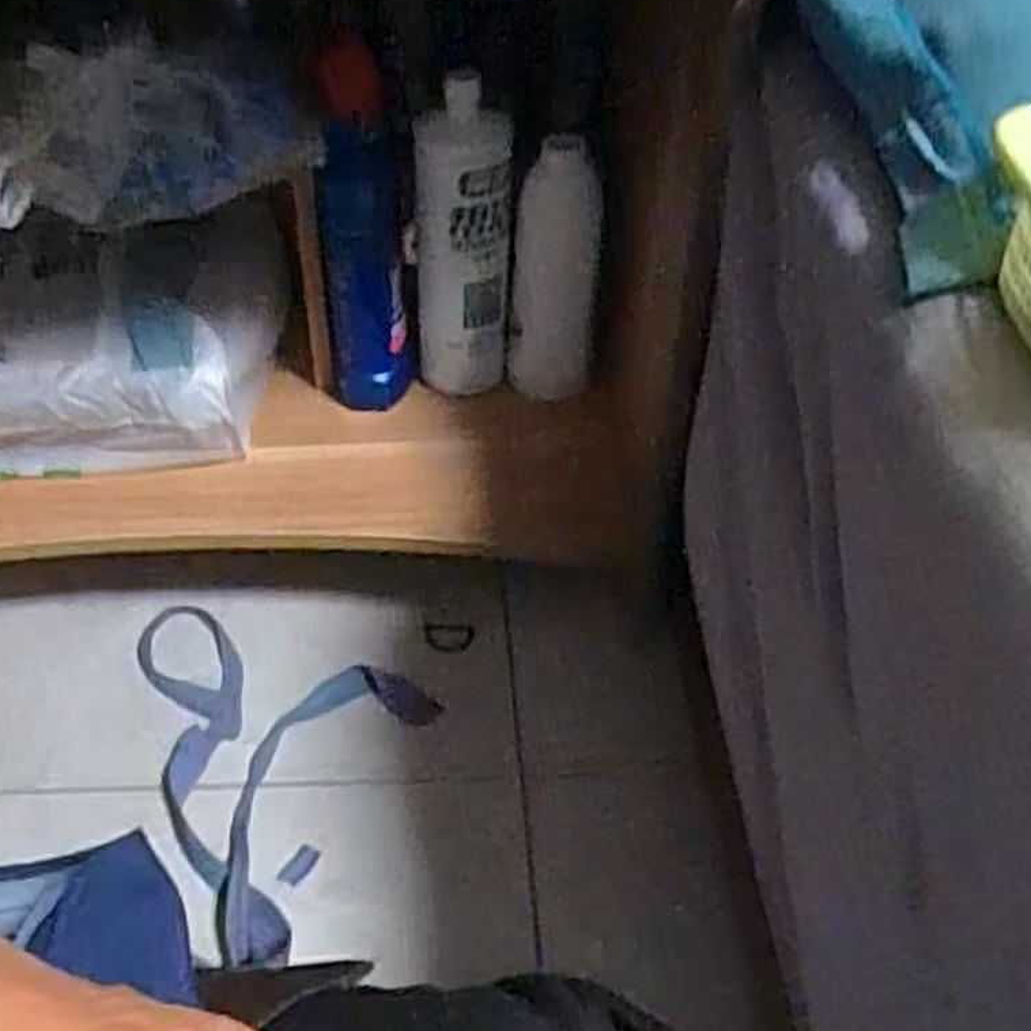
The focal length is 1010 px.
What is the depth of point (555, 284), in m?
0.773
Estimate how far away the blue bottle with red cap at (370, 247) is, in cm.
77.0
